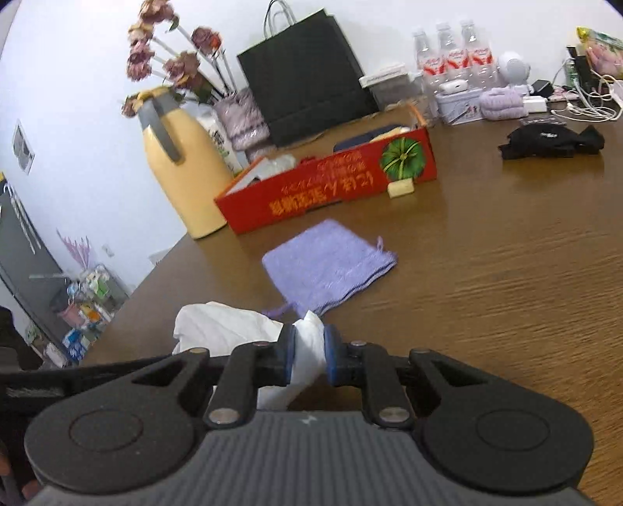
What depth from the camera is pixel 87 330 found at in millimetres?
1734

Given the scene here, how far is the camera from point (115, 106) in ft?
2.68

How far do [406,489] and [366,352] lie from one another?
0.186 ft

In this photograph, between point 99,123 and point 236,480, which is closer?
point 236,480

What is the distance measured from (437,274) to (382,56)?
607mm

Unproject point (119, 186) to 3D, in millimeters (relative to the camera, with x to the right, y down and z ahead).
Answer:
(-866, -337, 1076)

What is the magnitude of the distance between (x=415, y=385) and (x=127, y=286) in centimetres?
193.3

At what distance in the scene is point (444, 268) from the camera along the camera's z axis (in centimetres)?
21.5

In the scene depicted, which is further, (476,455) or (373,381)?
(373,381)

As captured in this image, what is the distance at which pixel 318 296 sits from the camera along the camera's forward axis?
0.25m

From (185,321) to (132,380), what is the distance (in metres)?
0.11

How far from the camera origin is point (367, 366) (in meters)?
0.08

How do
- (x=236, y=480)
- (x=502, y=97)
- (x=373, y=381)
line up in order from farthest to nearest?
(x=502, y=97) → (x=373, y=381) → (x=236, y=480)

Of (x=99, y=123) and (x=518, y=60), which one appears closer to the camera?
(x=518, y=60)

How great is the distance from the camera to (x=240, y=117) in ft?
2.08

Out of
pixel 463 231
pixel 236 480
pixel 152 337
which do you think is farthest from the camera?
pixel 152 337

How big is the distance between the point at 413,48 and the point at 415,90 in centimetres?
15.1

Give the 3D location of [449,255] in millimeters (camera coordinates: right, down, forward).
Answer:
(115, -4, 222)

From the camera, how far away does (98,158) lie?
1.00 metres

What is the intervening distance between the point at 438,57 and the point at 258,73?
0.42m

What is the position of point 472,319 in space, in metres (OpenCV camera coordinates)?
(0.106, 0.038, 0.167)

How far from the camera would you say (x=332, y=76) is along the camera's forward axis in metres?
0.53

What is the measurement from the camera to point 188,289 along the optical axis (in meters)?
0.39
